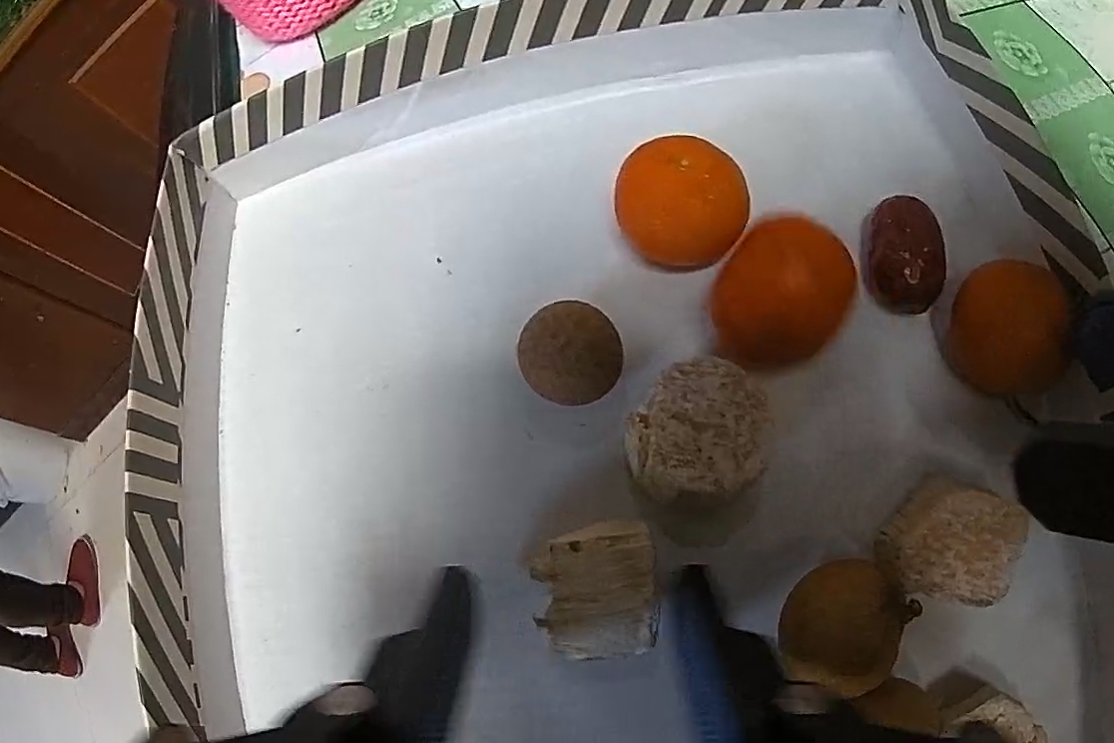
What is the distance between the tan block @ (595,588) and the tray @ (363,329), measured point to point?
9.3 centimeters
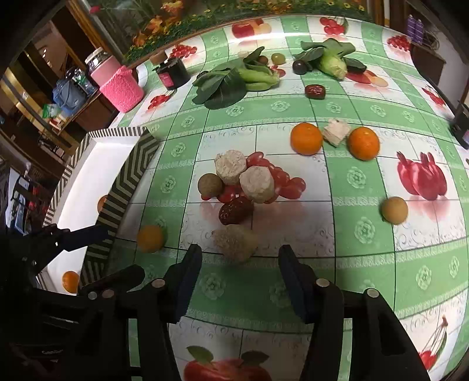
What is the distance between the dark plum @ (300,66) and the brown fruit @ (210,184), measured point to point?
23.3 centimeters
